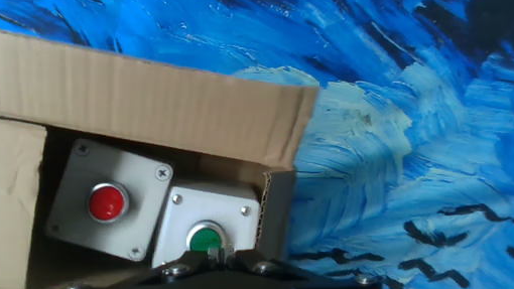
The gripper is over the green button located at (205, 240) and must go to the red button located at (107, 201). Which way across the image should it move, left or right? Left
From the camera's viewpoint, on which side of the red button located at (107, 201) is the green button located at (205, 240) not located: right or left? Left
